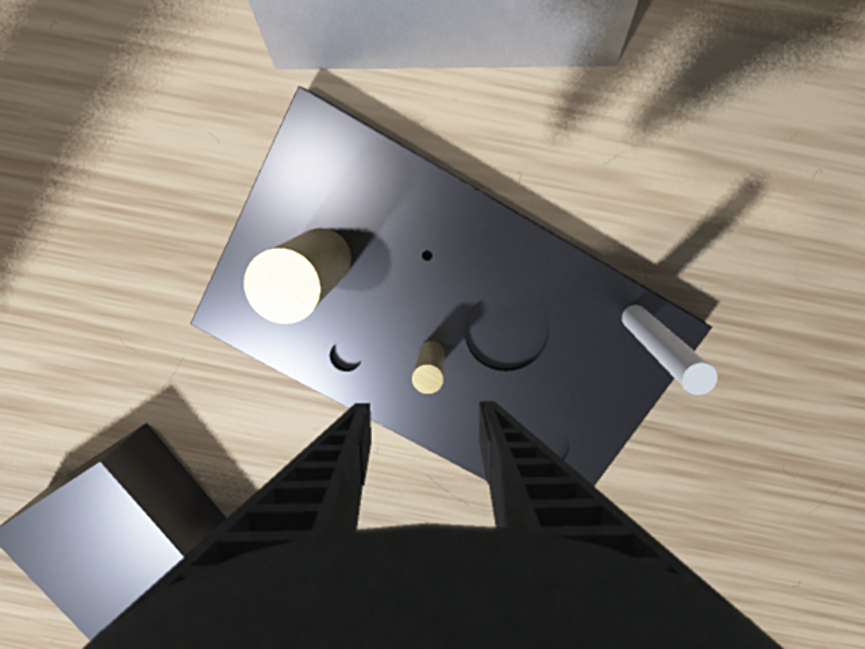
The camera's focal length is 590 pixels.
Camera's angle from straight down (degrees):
16 deg
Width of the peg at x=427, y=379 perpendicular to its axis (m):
0.01 metres
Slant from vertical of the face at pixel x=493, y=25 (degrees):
36 deg
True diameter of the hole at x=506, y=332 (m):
0.03 metres
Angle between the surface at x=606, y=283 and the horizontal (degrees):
0 deg
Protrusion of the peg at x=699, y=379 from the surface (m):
0.07 metres
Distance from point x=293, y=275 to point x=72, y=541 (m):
0.17 metres
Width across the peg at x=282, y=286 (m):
0.02 metres
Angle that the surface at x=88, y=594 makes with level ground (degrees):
0 deg
